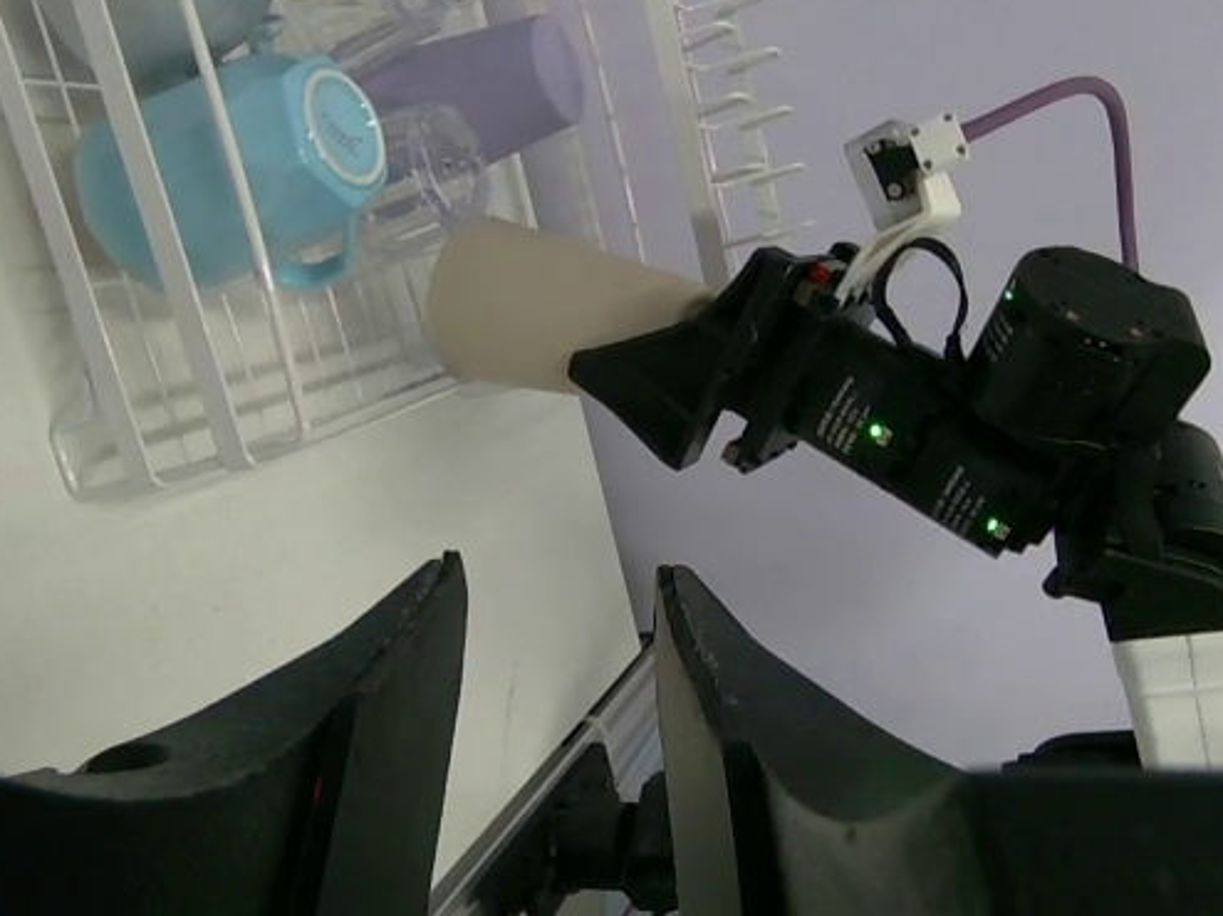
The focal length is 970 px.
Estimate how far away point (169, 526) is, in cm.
47.1
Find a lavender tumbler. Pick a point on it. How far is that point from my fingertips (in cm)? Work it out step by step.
Where the fingertips would meet: at (556, 582), depth ≈ 14.9 cm
Lavender tumbler: at (513, 75), depth ≈ 51.8 cm
Ahead = object depth − fingertip depth = 51.8 − 14.9 = 36.9 cm
Right of the fingertips ≈ -3.8 cm
Down from the fingertips ≈ -22.8 cm
Total distance = √(ahead² + right² + down²) = √(36.9² + (-3.8)² + (-22.8)²) = 43.5 cm
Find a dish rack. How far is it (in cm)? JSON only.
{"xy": [216, 380], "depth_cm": 37.6}
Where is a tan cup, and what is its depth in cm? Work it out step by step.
Location: (526, 298)
Opposite edges: (543, 389), (583, 243)
Size in the image = √((583 − 543)² + (389 − 243)²) = 151 px
Physical size ≈ 7.3 cm
Depth = focal length × physical size / size in the image = 970 × 7.3 / 151 = 46.9 cm
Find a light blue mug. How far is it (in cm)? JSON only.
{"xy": [305, 125], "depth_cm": 36.9}
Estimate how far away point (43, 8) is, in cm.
40.5
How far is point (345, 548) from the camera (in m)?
0.580
